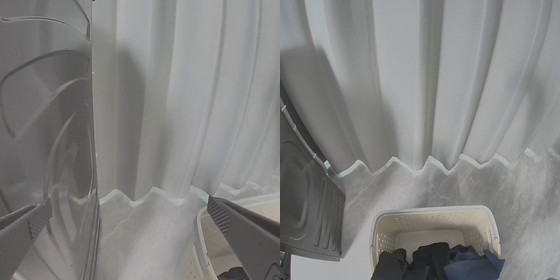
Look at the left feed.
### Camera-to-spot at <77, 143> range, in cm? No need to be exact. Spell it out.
Twenty-seven centimetres.

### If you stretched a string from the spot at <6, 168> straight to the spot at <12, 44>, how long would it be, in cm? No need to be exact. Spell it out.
Nine centimetres.

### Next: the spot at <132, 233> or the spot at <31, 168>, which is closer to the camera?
The spot at <31, 168>.

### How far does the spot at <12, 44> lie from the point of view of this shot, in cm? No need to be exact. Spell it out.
Eight centimetres.

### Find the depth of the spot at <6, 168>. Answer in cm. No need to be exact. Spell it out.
Nine centimetres.

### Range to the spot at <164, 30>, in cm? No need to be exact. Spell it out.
Forty-nine centimetres.

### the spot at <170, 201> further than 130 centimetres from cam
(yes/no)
No.

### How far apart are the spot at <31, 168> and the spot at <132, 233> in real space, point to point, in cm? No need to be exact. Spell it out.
Sixty-six centimetres.

